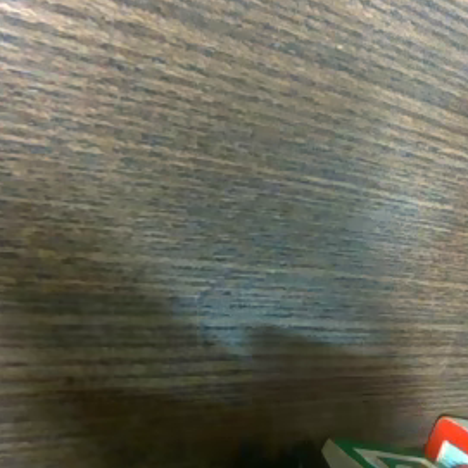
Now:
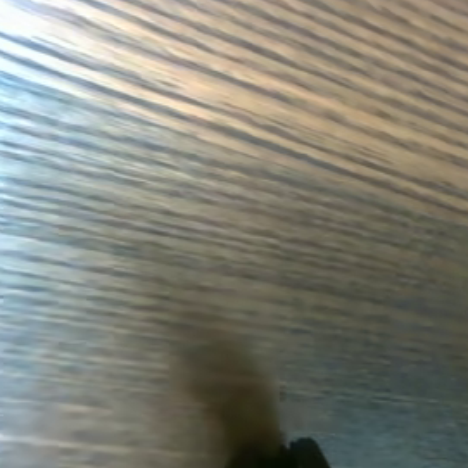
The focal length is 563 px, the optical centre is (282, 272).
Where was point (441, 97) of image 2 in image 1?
out of view
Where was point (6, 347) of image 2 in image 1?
out of view
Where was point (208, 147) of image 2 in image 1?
out of view
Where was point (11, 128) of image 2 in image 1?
out of view
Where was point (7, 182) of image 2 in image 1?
out of view
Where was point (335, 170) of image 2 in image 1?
out of view
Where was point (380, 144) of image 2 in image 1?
out of view
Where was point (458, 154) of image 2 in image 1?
out of view
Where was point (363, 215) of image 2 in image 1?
out of view
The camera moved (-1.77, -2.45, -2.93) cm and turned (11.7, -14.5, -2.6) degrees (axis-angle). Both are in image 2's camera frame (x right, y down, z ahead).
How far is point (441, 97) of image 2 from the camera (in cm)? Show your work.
In image 1: out of view, so can't triangulate
Estimated depth ≈ 10.6 cm
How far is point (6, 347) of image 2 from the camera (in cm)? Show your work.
In image 1: out of view, so can't triangulate
Estimated depth ≈ 8.9 cm
